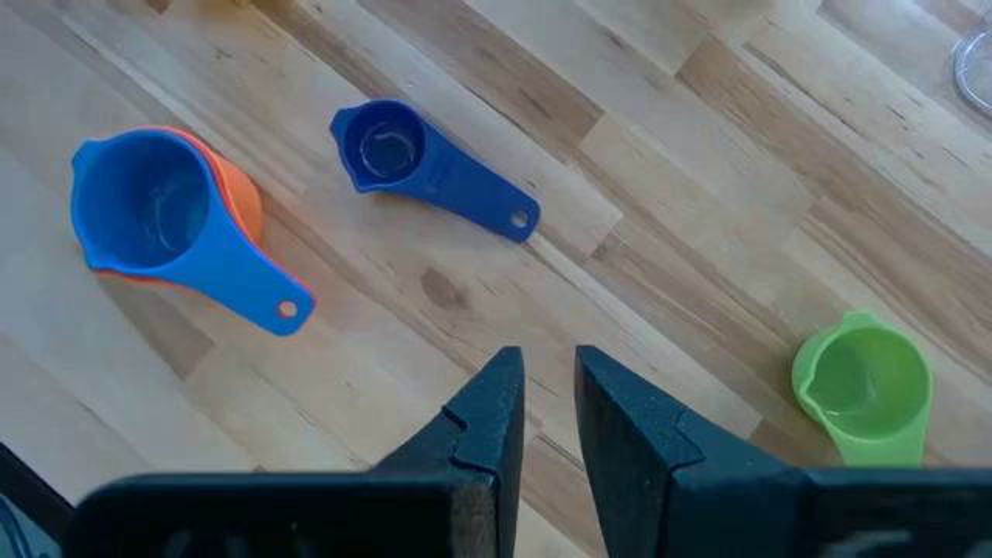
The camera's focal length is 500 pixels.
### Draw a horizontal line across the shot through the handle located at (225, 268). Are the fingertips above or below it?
Below.

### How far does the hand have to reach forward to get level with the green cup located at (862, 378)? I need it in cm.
~16.4 centimetres.

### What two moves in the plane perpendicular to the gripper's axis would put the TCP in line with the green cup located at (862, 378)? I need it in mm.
204 millimetres to the right, 105 millimetres down.

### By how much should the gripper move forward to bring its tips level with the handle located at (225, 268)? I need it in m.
~0.150 metres.

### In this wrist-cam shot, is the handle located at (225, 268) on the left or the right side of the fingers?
Left.

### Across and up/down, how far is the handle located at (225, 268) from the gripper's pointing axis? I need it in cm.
15.7 centimetres to the left, 3.0 centimetres down.

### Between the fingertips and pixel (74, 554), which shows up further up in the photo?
The fingertips.

